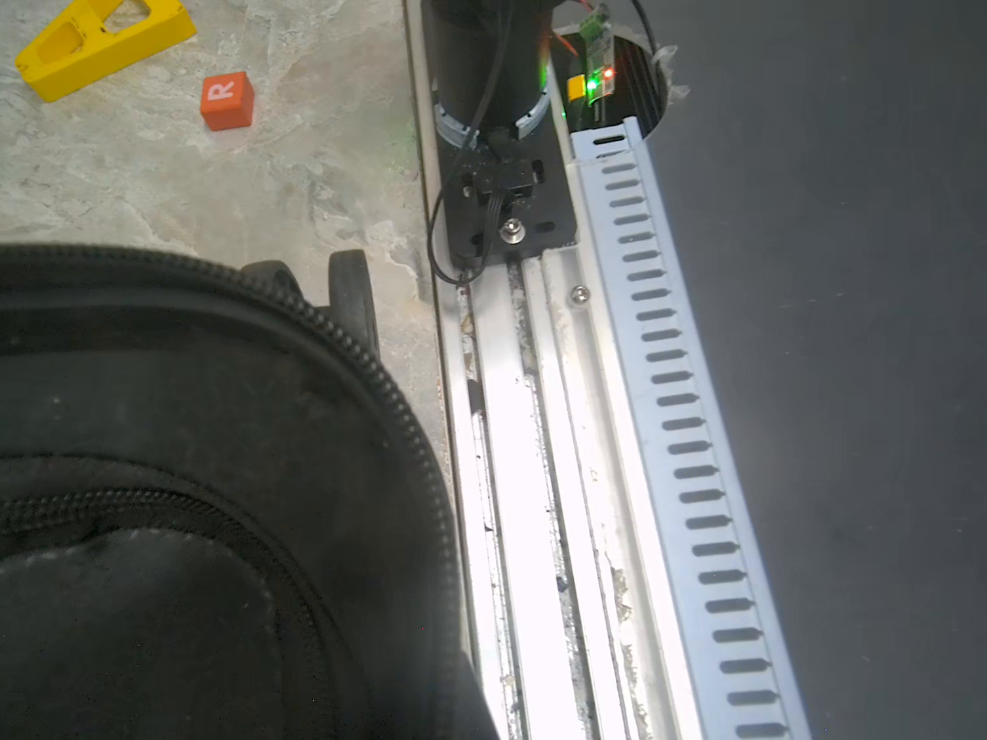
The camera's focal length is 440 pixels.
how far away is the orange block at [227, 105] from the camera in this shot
~11.5 in
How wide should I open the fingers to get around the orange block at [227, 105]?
~1.4 in
